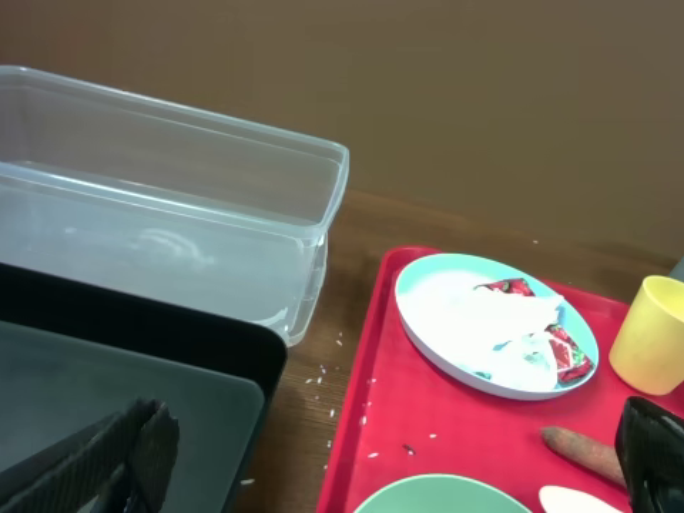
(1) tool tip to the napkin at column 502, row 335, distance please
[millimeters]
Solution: 319
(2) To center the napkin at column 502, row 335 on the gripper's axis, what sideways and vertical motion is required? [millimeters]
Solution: right: 90 and down: 164
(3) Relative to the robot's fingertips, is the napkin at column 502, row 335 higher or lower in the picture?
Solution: higher
